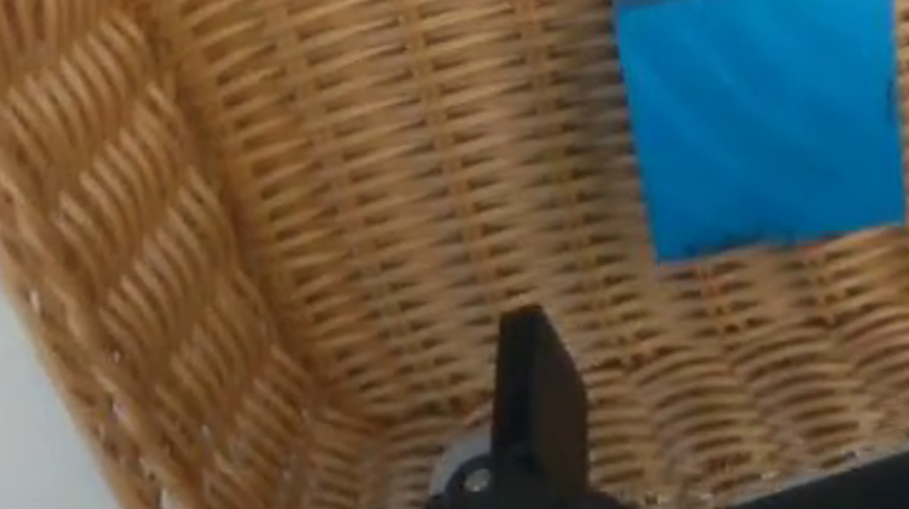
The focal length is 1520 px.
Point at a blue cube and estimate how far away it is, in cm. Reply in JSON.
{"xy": [757, 28], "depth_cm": 27.5}
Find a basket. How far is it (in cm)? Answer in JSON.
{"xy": [272, 94], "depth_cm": 33.5}
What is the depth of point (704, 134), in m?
0.29
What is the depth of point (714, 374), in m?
0.36
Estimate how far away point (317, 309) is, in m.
0.36
